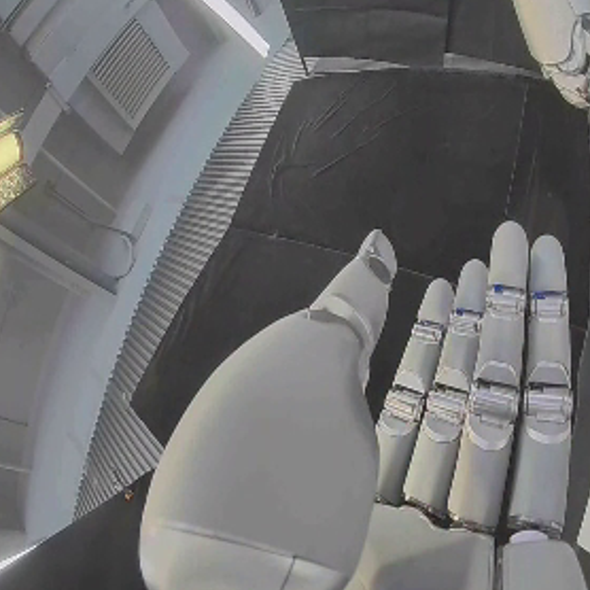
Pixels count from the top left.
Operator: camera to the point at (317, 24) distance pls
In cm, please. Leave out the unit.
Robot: 120.5
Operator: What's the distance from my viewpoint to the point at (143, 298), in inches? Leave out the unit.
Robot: 67.3
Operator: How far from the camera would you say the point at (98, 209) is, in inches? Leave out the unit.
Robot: 76.1
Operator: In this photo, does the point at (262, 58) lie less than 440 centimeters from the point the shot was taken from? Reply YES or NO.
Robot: YES
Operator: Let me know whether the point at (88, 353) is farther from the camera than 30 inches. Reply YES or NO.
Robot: YES
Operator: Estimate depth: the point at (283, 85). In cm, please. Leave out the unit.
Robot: 164.0
